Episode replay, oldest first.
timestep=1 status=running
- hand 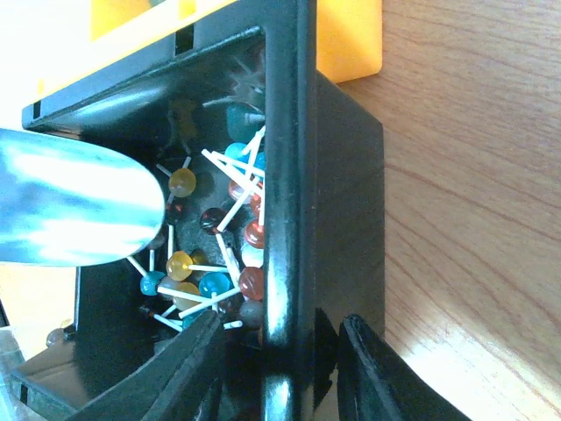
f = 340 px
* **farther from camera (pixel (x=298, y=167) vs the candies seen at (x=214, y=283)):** the candies seen at (x=214, y=283)
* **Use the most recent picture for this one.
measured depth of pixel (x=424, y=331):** 12.4cm
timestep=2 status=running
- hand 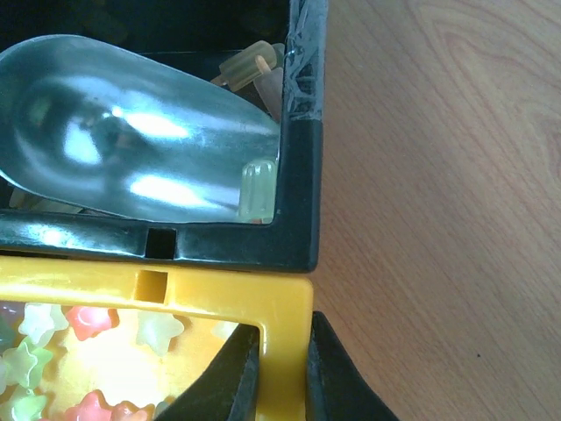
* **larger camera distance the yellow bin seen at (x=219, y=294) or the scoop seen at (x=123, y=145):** the scoop
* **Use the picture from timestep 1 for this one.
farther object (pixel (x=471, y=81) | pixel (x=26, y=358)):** pixel (x=26, y=358)
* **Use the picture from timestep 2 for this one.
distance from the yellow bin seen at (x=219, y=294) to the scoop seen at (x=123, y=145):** 7.6cm
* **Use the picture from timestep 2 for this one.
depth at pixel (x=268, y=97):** 15.3cm
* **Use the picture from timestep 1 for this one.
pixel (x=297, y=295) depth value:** 6.4cm
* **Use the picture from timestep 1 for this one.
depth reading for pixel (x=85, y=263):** 15.6cm
